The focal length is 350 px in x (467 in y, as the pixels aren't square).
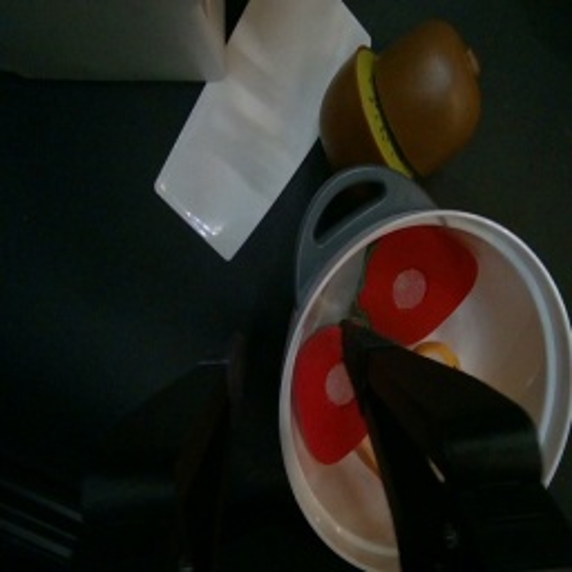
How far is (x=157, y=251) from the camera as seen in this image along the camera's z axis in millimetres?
174

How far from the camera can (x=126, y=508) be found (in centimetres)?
6.9

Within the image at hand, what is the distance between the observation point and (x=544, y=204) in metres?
0.176

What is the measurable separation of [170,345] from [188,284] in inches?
1.05

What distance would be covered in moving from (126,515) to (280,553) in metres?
0.141

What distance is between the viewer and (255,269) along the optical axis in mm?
177

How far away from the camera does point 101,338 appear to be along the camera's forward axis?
18.2cm

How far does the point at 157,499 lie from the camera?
69 millimetres

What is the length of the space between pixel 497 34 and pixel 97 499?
20.3cm

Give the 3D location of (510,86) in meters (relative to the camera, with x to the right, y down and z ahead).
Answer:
(0.106, -0.072, 0.164)

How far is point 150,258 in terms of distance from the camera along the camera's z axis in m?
0.175

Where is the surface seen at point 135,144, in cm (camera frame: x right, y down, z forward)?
(-7.2, -5.2, 16.5)

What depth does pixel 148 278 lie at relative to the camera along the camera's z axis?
177mm

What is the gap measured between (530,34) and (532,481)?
16.1cm

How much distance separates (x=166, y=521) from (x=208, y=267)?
117mm

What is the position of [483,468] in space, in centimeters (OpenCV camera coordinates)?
(4.0, 2.8, 7.1)

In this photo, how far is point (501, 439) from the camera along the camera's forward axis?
7.2 centimetres
